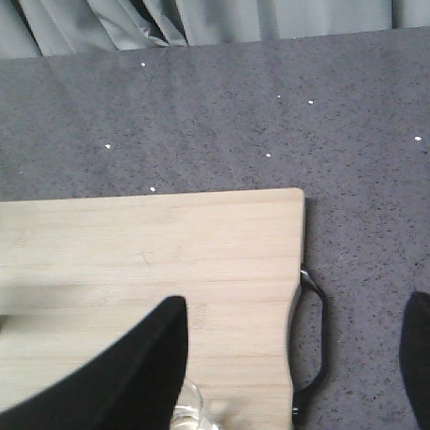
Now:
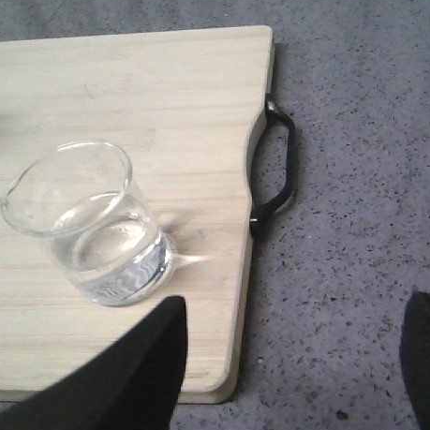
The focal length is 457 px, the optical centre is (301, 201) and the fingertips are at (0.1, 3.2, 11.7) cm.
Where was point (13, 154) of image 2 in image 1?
[81, 328]
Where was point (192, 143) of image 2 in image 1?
[238, 321]
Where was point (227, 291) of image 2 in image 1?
out of view
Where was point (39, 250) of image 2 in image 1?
out of view
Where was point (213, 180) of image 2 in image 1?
[257, 364]
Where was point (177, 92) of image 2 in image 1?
[223, 262]
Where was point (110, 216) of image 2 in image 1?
out of view
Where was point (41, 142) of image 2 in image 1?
[106, 316]
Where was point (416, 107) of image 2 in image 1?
out of view
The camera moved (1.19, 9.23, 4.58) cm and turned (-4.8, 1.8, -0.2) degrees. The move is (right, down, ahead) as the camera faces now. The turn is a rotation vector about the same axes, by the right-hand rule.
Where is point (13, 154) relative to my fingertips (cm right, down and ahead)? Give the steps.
In image 1: (81, 328)
Lens distortion: small
Corrected for the turn = (81, 328) rotated by (4.8, -1.8, 0.2) degrees = (67, 288)
Disparity in y = 288 - 154 = 134 px
Pixels from centre = 288 - 201 = 87 px
Depth = (focal length * move down - pixels from centre * move ahead) / disparity = (457 * 9.23 - 87 * 4.58) / 134 = (4218.11 - 398.46) / 134 = 3819.65 / 134 = 28.5 cm
Right of the camera ~ -17.7 cm
Down from the camera ~ -2.9 cm
Offset = (right, down, depth) - fingertips = (-17.7, -2.9, 28.5) - (0.1, 3.2, 11.7) = (-17.8, -6.1, 16.8) cm
Would the fingertips close on that exact spot? no
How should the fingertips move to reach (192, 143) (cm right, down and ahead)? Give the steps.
In image 1: (238, 321)
Lens distortion: small
Corrected for the turn = (238, 321) rotated by (4.8, -1.8, 0.2) degrees = (224, 281)
Disparity in y = 281 - 143 = 138 px
Pixels from centre = 281 - 201 = 80 px
Depth = (focal length * move down - pixels from centre * move ahead) / disparity = (457 * 9.23 - 80 * 4.58) / 138 = (4218.11 - 366.4) / 138 = 3851.71 / 138 = 27.9 cm
Right of the camera = (x - centre x) * depth / focal length = (192 - 301) * 27.9 / 457 = -6.7 cm
Down from the camera = (y - centre y) * depth / focal length = (143 - 201) * 27.9 / 457 = -3.5 cm
Offset = (right, down, depth) - fingertips = (-6.7, -3.5, 27.9) - (0.1, 3.2, 11.7) = (-6.8, -6.7, 16.2) cm
Would the fingertips close on that exact spot? no
